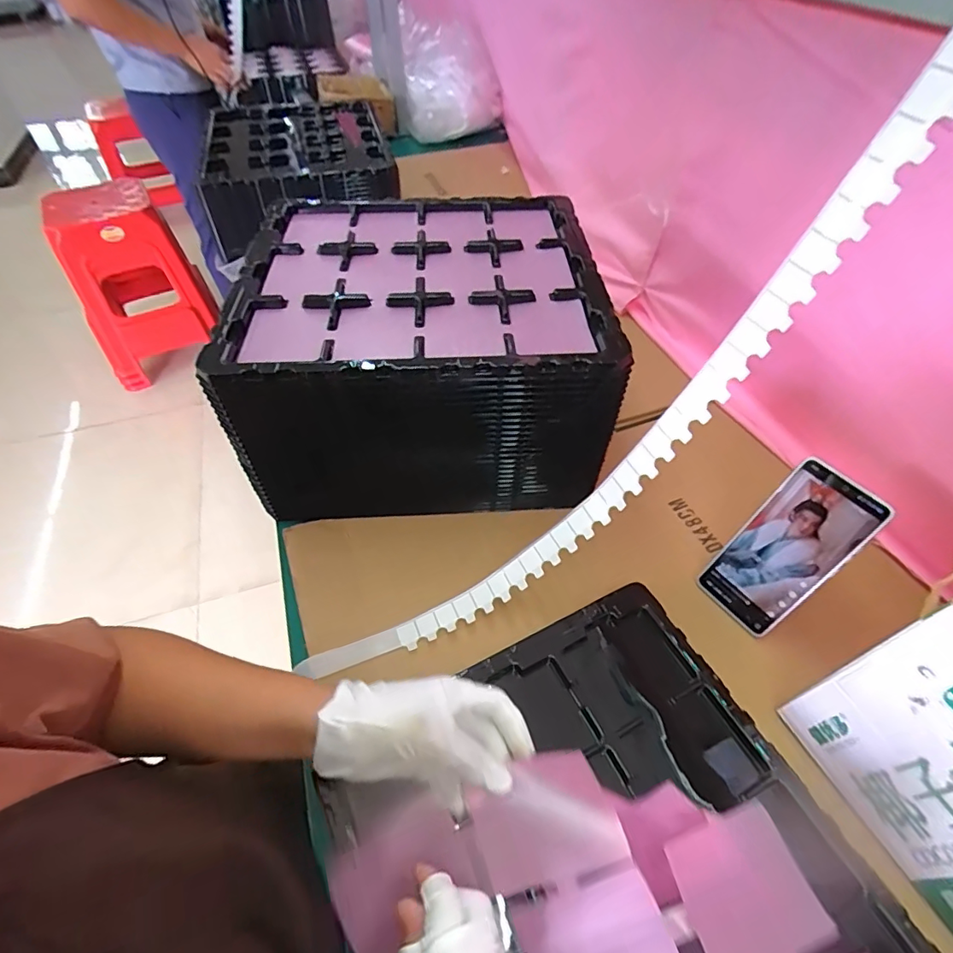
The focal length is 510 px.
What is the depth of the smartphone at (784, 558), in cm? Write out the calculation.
Opposite edges: (853, 482), (731, 617)
Actual span across the view ≈ 16.7 cm
Span in the image = √((853 − 731)² + (617 − 482)²) = 182 px
Distance from the camera = focal length × actual span / span in the image = 510 × 16.7 / 182 = 46.8 cm
